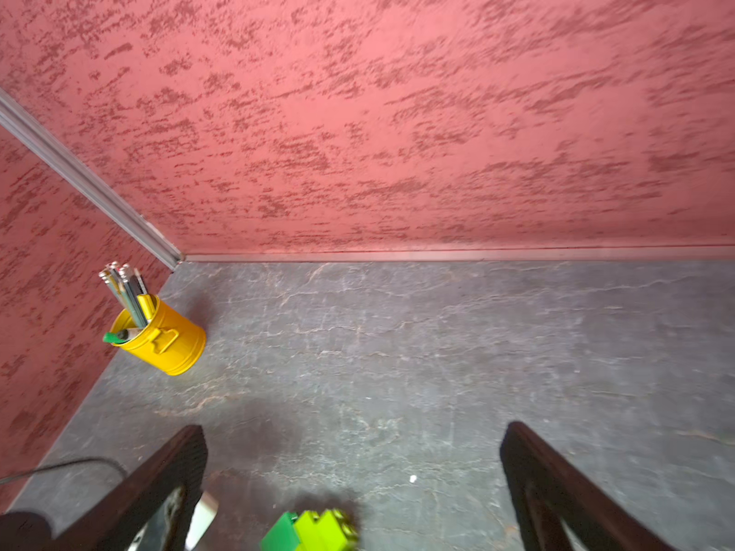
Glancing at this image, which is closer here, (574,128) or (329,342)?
(574,128)

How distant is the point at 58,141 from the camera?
571 mm

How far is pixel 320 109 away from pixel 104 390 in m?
0.648

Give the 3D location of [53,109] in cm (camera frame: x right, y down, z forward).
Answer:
(-55.2, -27.1, 50.2)

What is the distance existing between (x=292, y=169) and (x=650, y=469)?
504 millimetres

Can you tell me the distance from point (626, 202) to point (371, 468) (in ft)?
1.350

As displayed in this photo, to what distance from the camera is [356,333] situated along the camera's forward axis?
0.472 m

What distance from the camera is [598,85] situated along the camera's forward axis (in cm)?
29.3

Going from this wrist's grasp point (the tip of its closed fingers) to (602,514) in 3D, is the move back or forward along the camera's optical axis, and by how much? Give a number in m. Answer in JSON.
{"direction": "back", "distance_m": 0.028}

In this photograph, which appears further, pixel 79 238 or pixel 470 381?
pixel 79 238

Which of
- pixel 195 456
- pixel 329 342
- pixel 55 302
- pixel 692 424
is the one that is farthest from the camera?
pixel 55 302

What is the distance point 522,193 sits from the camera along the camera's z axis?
0.398 metres

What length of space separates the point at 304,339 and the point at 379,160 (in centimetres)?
28.0

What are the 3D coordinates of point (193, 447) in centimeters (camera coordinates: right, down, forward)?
(-5.0, 4.6, 8.6)

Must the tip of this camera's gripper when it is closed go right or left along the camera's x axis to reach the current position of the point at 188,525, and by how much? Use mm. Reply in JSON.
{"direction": "left", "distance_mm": 45}

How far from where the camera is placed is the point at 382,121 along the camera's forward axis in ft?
1.194

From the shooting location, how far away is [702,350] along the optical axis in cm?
33.0

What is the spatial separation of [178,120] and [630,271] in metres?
0.637

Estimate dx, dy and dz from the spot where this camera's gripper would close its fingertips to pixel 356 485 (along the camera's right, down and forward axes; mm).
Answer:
(-9, 174, 261)

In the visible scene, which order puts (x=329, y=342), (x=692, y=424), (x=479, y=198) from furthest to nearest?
(x=329, y=342) → (x=479, y=198) → (x=692, y=424)

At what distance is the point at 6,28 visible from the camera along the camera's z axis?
397 millimetres

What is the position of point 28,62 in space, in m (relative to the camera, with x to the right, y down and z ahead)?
(-0.519, -0.303, 0.434)

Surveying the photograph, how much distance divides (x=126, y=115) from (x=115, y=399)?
0.474m

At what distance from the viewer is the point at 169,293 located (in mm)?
698

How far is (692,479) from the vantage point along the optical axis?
0.282 m

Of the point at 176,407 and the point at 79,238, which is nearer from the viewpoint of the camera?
the point at 176,407

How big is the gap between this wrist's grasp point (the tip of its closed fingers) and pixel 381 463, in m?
0.306
